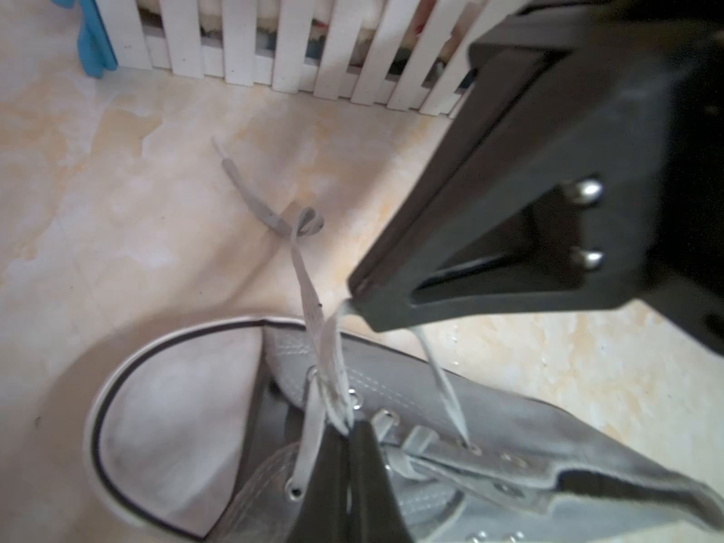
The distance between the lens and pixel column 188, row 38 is 17.8 cm.
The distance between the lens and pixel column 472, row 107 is 8.9 cm.
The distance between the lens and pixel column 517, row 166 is 7.0 cm.
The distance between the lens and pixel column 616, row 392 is 23.9 cm.
